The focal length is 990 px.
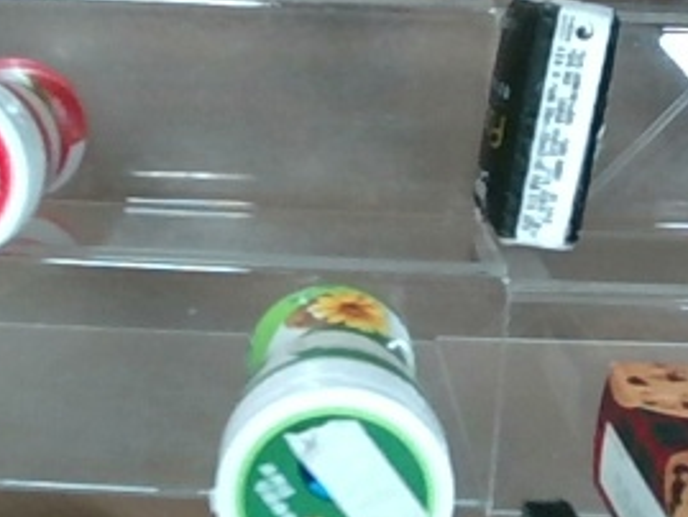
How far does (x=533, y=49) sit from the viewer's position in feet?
0.97

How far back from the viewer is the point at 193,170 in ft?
1.44

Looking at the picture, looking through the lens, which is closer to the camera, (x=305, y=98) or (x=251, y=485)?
(x=251, y=485)

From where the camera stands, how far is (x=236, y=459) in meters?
0.23

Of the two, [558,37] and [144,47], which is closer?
[558,37]

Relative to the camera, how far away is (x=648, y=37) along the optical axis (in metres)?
0.42

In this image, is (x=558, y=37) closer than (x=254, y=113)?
Yes

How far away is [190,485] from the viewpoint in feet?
1.07

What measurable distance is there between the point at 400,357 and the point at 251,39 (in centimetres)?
19.7

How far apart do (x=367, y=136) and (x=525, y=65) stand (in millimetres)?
145

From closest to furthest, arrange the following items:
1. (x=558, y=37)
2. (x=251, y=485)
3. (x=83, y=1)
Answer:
(x=251, y=485) < (x=558, y=37) < (x=83, y=1)

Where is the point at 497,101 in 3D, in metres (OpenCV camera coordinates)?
(0.050, -0.052, 0.321)

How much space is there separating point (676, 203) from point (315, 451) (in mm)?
278

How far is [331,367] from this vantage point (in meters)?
0.23

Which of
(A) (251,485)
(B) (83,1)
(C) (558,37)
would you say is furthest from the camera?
(B) (83,1)

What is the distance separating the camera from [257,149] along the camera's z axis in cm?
43.8

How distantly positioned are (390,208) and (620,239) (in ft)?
0.34

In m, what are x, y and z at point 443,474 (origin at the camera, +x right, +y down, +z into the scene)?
(0.022, 0.048, 0.227)

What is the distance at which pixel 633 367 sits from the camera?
1.008 feet

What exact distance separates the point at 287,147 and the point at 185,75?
55 millimetres

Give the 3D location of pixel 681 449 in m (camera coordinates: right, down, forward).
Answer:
(0.085, 0.048, 0.258)

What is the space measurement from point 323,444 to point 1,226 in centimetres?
11.4

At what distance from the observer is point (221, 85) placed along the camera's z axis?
0.43 metres
